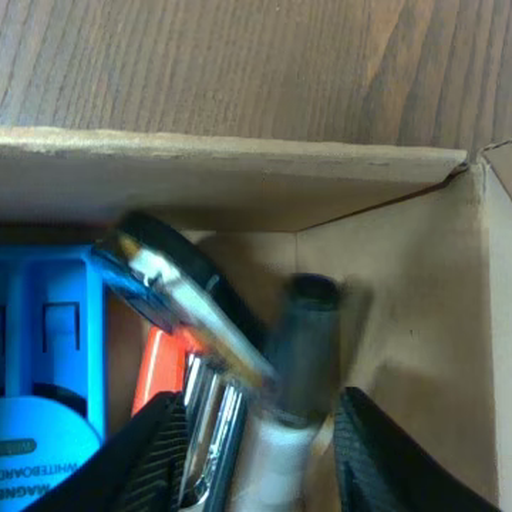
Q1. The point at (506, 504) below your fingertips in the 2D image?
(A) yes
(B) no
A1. A

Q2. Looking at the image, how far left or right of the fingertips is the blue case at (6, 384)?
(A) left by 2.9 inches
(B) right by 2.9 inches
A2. A

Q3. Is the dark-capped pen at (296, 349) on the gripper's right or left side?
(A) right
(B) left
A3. A

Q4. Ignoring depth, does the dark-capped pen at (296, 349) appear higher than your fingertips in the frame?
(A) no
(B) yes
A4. B

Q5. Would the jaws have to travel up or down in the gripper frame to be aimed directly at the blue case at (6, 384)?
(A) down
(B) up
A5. A

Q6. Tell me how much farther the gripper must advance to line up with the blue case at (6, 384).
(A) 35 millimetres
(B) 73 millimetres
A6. A

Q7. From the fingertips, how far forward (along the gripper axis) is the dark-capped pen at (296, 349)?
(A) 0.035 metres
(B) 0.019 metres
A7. A

